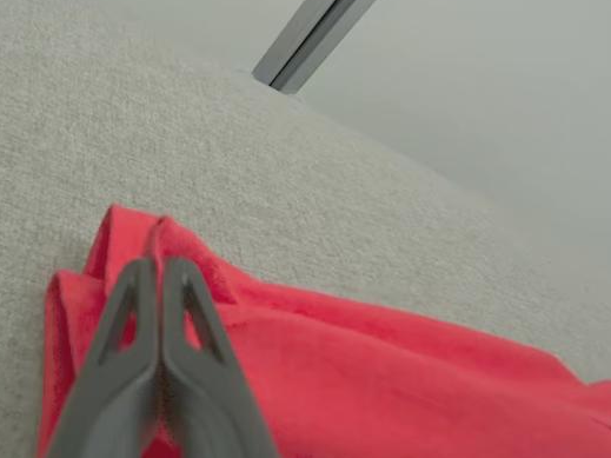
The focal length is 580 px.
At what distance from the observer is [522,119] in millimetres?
789

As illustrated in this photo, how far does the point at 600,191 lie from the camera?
90.1cm

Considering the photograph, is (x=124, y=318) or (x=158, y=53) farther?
(x=158, y=53)

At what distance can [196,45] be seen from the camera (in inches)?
24.74

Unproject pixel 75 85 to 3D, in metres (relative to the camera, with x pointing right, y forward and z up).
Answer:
(-0.092, 0.223, 0.059)

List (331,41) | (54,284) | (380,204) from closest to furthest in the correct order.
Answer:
(54,284), (380,204), (331,41)

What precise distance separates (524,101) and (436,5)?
186 mm

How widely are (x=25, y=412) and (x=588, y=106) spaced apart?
802mm

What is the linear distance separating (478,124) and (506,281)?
47.5cm

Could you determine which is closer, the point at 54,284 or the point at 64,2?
the point at 54,284

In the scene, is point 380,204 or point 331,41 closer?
point 380,204

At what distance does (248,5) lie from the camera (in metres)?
0.614

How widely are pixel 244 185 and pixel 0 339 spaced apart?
0.135 metres

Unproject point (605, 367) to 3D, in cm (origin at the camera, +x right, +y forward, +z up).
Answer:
(15.8, 34.7, -7.5)

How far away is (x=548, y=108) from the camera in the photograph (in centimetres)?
78.6

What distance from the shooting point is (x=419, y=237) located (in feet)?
1.058

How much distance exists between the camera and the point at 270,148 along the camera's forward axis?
29.2cm

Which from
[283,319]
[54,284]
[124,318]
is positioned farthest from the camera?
[283,319]

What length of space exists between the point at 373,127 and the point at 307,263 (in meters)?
0.551

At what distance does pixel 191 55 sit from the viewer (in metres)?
0.324

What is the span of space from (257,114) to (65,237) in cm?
16.9

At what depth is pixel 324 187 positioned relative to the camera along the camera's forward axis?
295 millimetres

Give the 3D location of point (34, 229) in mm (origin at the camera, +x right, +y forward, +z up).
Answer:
(-79, 159, 0)
